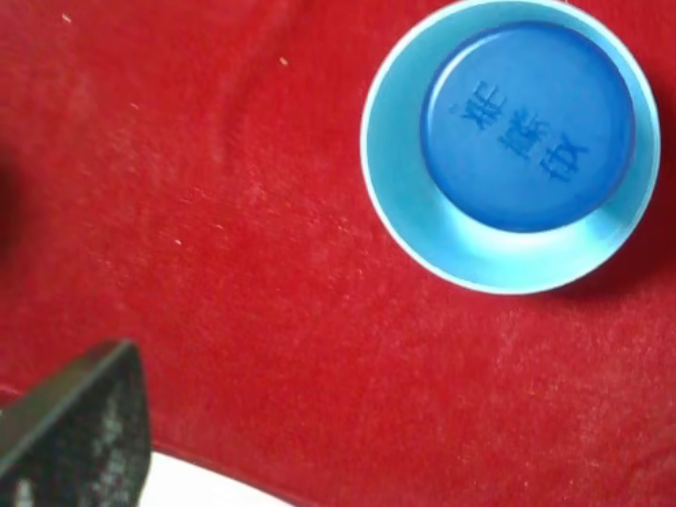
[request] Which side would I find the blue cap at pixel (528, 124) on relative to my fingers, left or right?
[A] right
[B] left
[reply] [A]
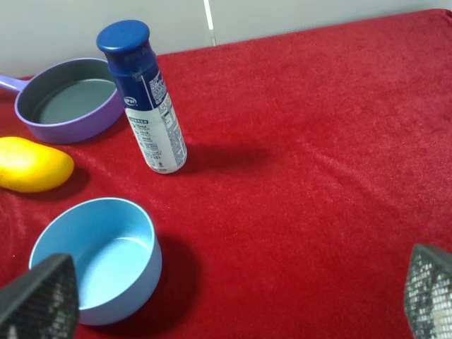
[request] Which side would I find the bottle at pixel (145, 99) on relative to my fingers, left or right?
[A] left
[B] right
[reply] [A]
